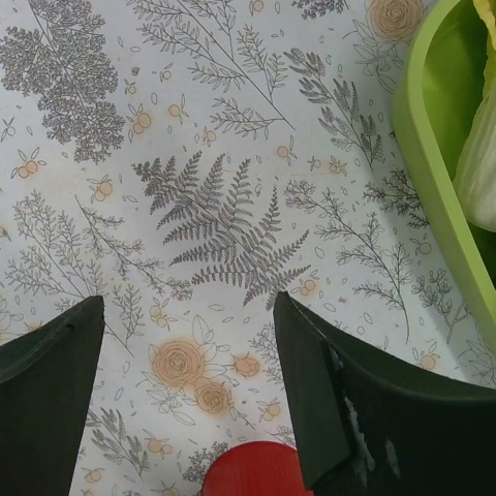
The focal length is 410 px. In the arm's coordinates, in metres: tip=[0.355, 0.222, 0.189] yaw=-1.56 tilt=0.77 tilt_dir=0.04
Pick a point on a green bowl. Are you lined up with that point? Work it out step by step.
Green bowl: at (440, 196)
Spot straight below the gripper: (198, 254)
Error right in the picture ≈ 0.142 m
Error up in the picture ≈ 0.043 m
Picture right, in the arm's axes = (cos(yaw), sin(yaw)) = (cos(-1.56), sin(-1.56)) = (0.011, -1.000)
Picture up, in the arm's axes = (-sin(yaw), cos(yaw)) = (1.000, 0.011)
Move = error right · picture right + error up · picture up = 0.142 · (0.011, -1.000) + 0.043 · (1.000, 0.011) = (0.045, -0.142) m
New position = tip + move = (0.355, 0.222) + (0.045, -0.142) = (0.400, 0.080) m
Distance to move = √(0.045² + (-0.142)²) = 0.149 m
Lined up (within 0.02 m)? 0.149 ≥ 0.02, so no
